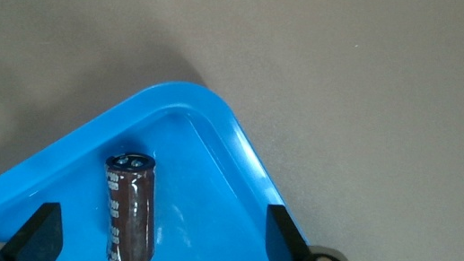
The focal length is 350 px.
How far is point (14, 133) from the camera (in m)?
0.211
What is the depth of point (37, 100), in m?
0.209
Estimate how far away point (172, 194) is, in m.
0.225
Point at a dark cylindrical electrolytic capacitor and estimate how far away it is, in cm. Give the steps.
Location: (130, 172)
Endpoints: (109, 210), (153, 210)
Size in pixels = 153 - 109 = 44 px
True size ≈ 2.4 cm
Distance = focal length * true size / size in pixels = 350 * 2.4 / 44 = 19.1 cm
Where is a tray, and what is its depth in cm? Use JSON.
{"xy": [215, 190], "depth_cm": 22.7}
